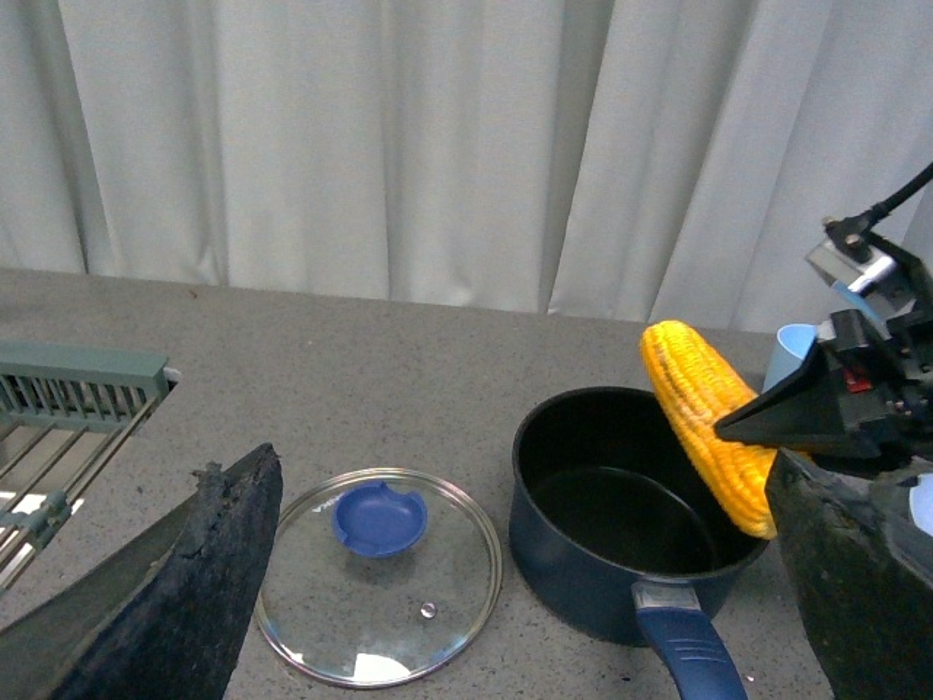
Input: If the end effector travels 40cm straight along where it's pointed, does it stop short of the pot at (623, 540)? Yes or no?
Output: No.
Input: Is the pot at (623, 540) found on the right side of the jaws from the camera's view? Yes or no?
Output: Yes.
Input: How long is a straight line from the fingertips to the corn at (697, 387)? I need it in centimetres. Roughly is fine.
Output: My estimate: 26cm.
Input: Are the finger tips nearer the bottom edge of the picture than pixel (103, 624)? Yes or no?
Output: No.
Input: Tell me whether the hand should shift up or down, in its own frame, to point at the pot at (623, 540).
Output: To aim directly at the pot at (623, 540), the end effector must shift, in its own frame, down.
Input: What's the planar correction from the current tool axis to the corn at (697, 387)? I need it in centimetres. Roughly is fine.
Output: It's 12cm to the right and 11cm down in the gripper's frame.
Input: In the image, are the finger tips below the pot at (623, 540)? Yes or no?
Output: No.
